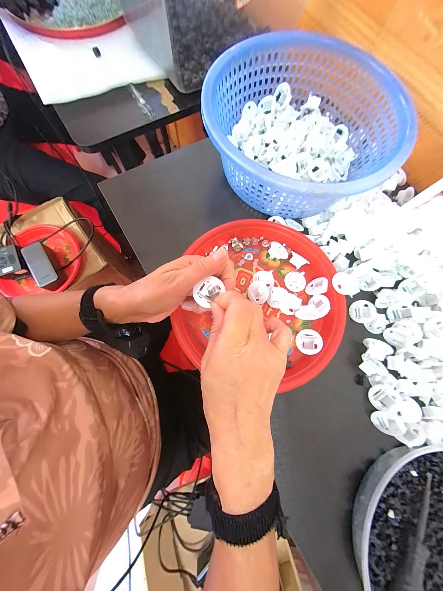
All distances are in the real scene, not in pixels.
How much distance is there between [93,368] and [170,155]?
0.39 metres

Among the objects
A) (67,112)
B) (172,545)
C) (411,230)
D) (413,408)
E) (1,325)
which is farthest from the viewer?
(172,545)

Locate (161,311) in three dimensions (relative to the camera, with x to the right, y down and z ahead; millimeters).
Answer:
(-62, 17, 199)

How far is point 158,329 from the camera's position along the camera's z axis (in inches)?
21.59

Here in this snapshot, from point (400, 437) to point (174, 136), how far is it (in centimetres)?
64.9

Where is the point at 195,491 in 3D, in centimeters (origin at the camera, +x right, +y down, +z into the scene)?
(-7.2, 53.4, 51.9)

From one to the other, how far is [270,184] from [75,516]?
0.38 meters

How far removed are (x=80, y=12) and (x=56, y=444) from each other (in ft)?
2.46

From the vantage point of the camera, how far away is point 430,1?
248 millimetres

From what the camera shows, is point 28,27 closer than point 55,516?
No

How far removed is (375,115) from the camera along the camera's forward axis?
0.29m

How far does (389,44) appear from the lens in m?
0.30

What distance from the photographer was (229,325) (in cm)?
14.9

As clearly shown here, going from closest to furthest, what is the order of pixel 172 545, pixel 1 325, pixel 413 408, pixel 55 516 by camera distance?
1. pixel 55 516
2. pixel 1 325
3. pixel 413 408
4. pixel 172 545

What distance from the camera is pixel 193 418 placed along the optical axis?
438 millimetres

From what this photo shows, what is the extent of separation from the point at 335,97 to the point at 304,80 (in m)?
0.06

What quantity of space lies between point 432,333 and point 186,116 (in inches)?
22.72

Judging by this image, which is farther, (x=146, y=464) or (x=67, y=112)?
(x=67, y=112)

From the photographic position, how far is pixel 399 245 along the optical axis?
281 millimetres

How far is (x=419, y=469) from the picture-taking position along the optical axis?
0.24 m

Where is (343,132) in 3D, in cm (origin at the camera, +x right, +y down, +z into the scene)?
(21.1, -28.3, 33.0)

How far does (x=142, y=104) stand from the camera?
375 millimetres
